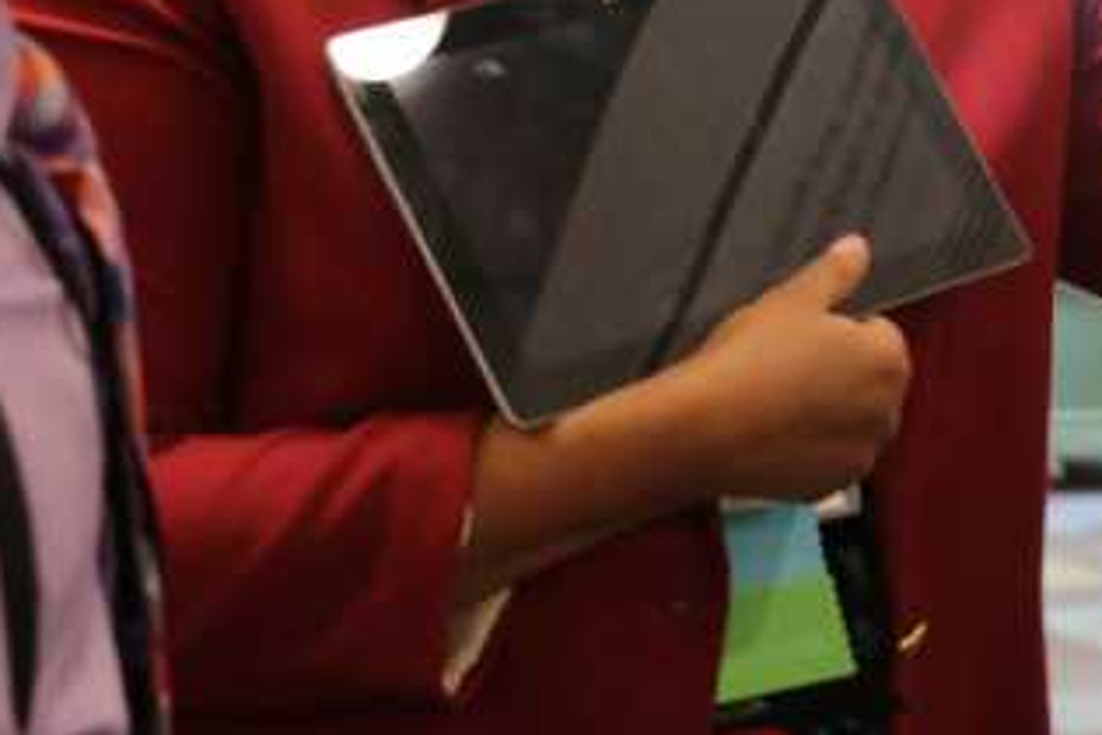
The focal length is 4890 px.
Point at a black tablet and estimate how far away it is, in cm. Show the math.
Location: (669, 152)
Edge pixels: (390, 187), (956, 124)
Span in the image = sqrt((956 - 390)^2 + (187 - 124)^2) = 569 px
True span: about 21.7 cm
Depth = focal length * true span / span in the image = 4890 * 21.7 / 569 = 186.5 cm
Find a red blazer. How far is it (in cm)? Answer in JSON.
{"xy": [627, 621], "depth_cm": 184.0}
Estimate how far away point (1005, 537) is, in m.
1.950
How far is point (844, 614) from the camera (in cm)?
190.4
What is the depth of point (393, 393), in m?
1.837
